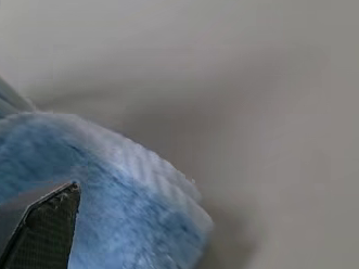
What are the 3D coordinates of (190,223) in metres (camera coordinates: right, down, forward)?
(0.004, 0.032, 0.152)

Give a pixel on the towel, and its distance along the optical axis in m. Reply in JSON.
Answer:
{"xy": [9, 187], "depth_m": 0.173}

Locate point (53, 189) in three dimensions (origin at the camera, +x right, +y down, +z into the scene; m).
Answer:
(-0.027, 0.012, 0.092)

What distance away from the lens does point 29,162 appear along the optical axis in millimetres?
175

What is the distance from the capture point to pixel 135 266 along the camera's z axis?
14.7cm

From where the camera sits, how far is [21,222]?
72 mm

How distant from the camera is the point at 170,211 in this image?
151 mm

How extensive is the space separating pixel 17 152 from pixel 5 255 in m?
0.119

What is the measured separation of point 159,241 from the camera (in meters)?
0.150

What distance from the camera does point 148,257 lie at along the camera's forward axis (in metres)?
0.147

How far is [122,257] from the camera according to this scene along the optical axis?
0.492ft

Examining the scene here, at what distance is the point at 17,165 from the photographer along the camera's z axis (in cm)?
17.5

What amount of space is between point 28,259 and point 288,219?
0.120 meters

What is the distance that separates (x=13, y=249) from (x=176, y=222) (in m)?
0.090
